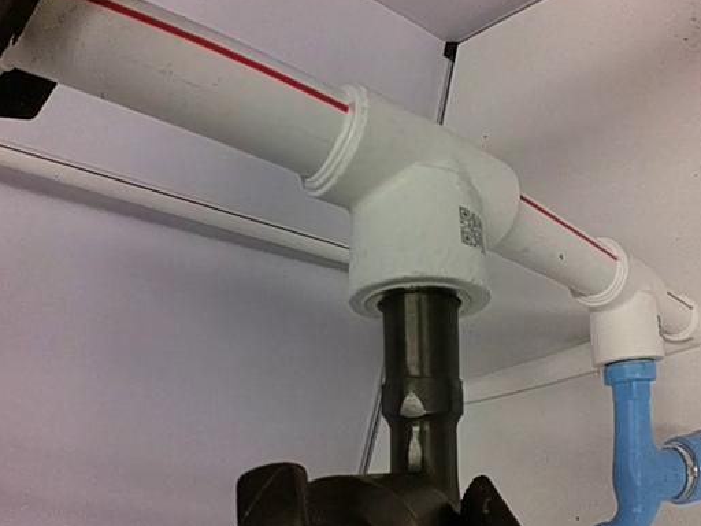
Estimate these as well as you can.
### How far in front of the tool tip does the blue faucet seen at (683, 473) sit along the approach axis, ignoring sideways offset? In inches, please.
2.1 in in the pointing direction.

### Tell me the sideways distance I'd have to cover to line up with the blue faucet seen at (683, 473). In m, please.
0.145 m to the right.

